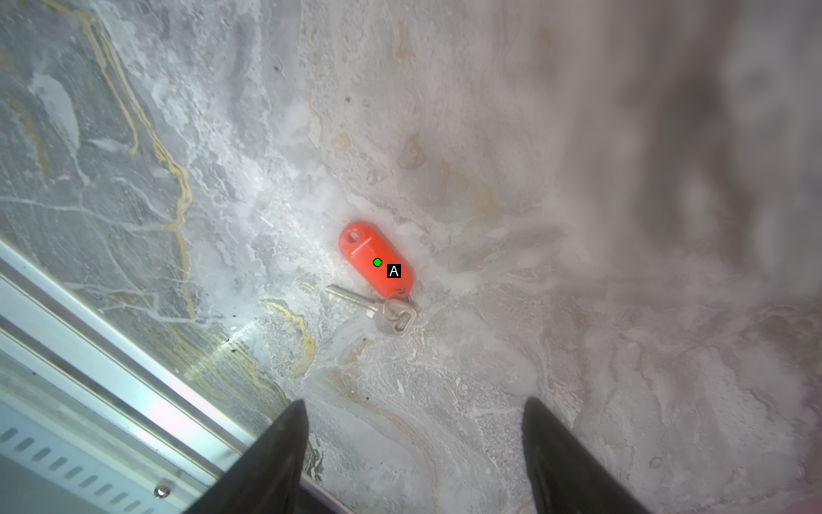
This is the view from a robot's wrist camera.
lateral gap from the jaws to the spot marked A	0.7 in to the left
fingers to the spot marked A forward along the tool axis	2.9 in
